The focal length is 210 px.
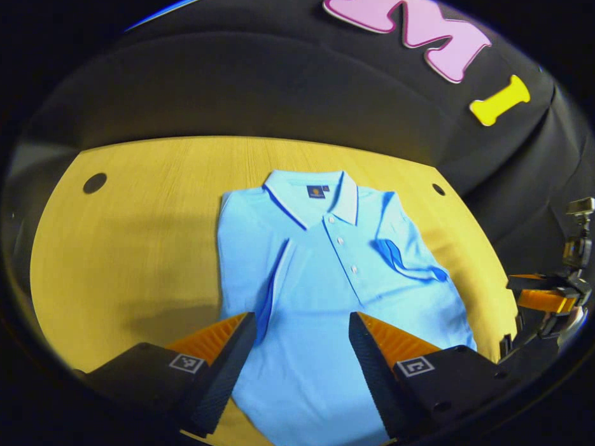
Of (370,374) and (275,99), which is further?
(275,99)

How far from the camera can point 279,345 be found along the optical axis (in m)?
0.18

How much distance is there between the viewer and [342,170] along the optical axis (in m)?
0.39

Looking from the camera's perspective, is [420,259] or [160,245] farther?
[420,259]

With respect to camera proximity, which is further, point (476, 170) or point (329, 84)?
point (476, 170)

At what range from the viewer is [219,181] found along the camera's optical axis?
0.31 meters

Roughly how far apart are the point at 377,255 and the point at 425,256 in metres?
0.10

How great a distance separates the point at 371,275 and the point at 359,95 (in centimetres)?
34.1

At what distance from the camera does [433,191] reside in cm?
50.8

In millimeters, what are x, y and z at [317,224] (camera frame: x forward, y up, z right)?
(296, -3, 29)

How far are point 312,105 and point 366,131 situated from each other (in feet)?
0.53

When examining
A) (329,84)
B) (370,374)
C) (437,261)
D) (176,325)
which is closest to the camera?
(370,374)

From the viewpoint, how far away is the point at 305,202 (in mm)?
318

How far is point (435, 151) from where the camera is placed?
0.51 metres

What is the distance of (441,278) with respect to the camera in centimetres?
26.1

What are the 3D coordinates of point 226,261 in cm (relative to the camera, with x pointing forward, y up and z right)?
(22.4, -4.9, -8.2)

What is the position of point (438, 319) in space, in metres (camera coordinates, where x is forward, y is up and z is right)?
(0.234, -0.176, 0.222)

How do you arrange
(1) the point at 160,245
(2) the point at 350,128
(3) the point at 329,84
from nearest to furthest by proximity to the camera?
(1) the point at 160,245
(3) the point at 329,84
(2) the point at 350,128

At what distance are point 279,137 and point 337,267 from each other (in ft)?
1.04

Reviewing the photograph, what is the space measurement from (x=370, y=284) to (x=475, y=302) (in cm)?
30.7

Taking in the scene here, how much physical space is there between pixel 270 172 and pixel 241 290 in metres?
0.23

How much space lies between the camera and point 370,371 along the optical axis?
0.08 meters

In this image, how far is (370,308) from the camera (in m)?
0.23
